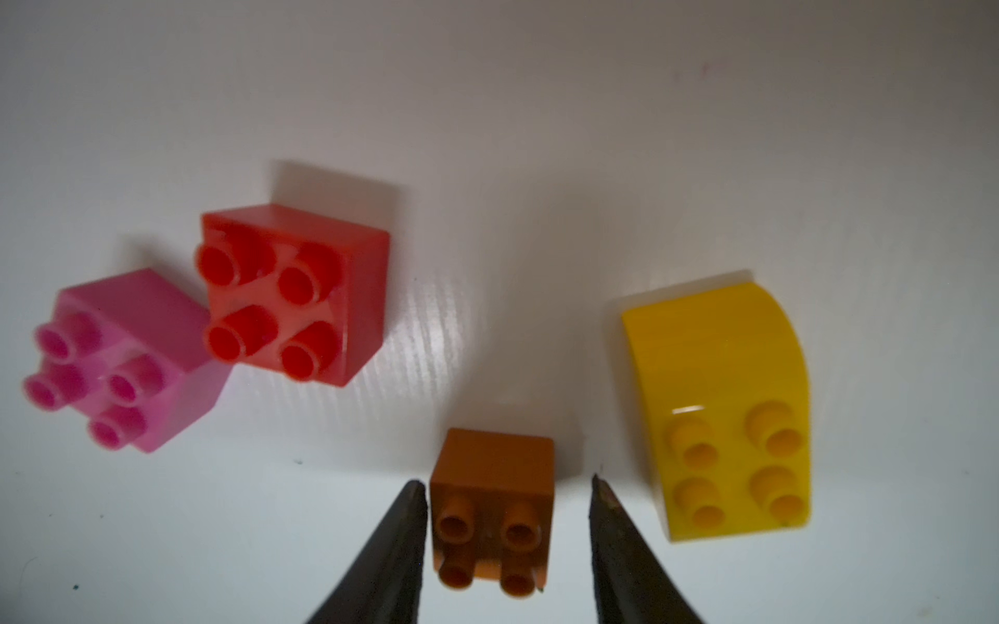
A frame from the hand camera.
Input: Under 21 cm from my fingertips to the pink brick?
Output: Yep
